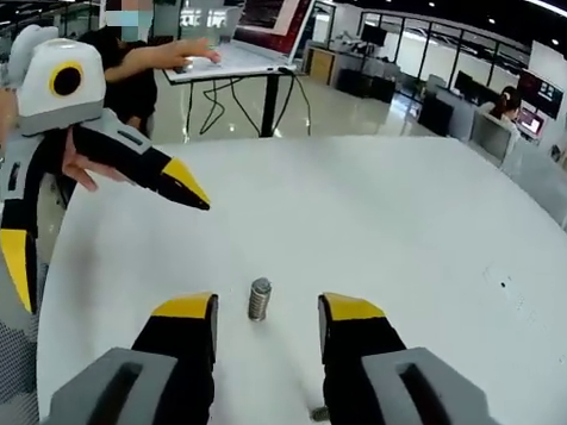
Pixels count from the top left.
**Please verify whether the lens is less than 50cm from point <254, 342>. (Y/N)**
Y.

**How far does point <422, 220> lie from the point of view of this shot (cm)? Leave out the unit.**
42.3

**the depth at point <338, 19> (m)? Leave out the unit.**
4.247

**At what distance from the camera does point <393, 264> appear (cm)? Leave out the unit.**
32.0

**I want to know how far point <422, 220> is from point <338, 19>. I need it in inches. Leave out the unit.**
227.2

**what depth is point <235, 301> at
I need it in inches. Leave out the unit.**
9.5

